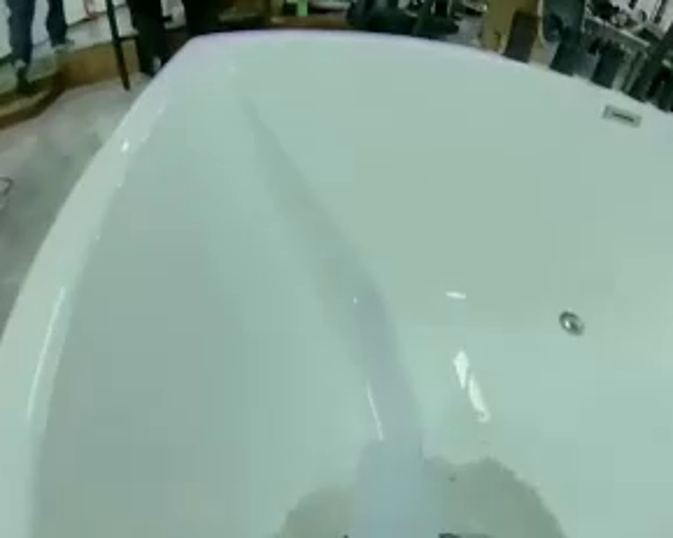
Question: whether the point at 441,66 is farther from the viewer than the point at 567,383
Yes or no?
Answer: no

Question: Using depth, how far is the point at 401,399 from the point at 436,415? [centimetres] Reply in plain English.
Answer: As the crow flies, the point at 401,399 to the point at 436,415 is 6.4 cm.

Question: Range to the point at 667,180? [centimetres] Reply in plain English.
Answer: The camera is separated from the point at 667,180 by 62.3 cm.

